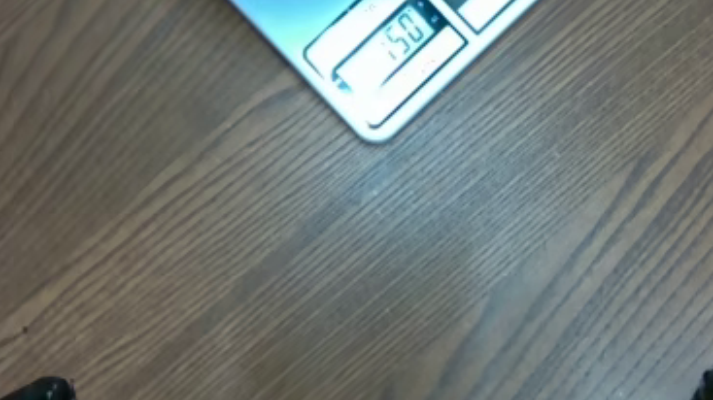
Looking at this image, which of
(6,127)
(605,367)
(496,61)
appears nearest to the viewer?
(605,367)

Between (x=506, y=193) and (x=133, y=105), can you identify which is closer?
(x=506, y=193)

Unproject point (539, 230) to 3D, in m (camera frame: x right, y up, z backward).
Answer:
(0.096, -0.016, -0.326)

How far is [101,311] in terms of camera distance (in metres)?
0.34

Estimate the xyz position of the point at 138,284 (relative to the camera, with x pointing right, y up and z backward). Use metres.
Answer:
(-0.116, -0.045, -0.344)

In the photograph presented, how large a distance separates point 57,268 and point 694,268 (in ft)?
1.11

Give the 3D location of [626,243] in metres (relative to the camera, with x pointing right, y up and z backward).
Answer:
(0.141, -0.023, -0.321)

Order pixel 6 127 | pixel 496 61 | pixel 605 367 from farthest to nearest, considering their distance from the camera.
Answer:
pixel 6 127
pixel 496 61
pixel 605 367

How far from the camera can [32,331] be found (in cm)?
34.7

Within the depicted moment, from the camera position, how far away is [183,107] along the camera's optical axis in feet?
1.15

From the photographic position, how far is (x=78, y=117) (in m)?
0.36

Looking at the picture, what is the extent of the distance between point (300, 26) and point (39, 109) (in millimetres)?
156

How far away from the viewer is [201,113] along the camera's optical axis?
35.0 centimetres

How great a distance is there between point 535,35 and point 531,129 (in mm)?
51

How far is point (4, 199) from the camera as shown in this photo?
356 mm

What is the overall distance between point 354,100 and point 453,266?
0.10 meters

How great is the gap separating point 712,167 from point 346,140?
7.60 inches

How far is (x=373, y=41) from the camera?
0.33 metres

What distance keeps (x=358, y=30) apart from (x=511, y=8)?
81 millimetres

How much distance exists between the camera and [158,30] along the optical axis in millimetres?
357

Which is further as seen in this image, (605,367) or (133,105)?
(133,105)

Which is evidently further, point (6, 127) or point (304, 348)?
point (6, 127)

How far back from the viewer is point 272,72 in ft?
1.14
